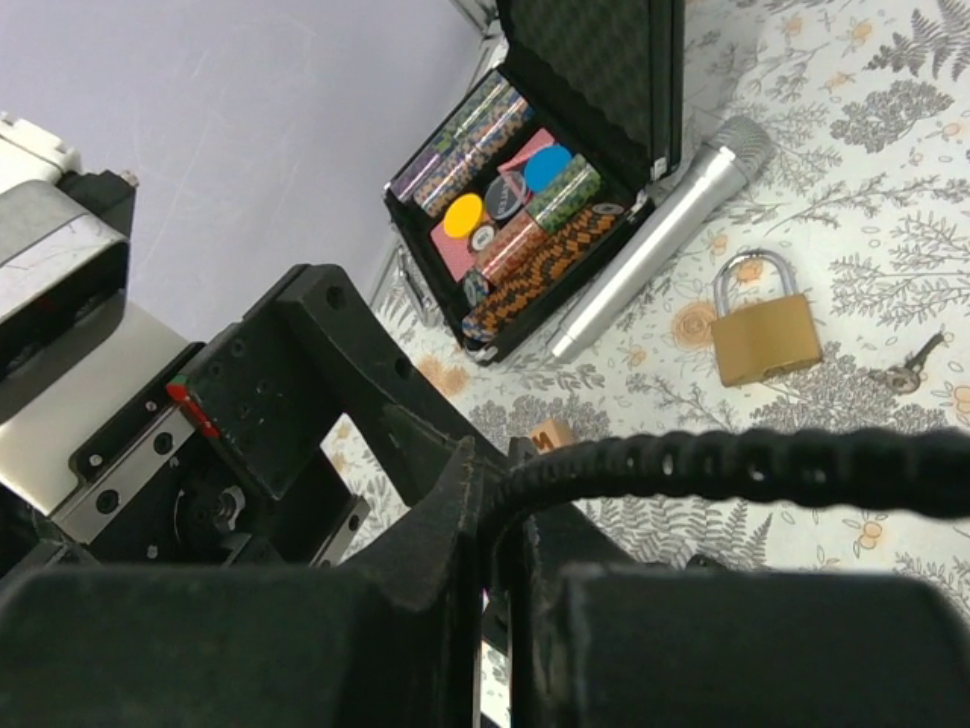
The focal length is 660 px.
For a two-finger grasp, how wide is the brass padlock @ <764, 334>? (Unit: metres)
0.066 metres
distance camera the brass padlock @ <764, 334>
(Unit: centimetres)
44.9 centimetres
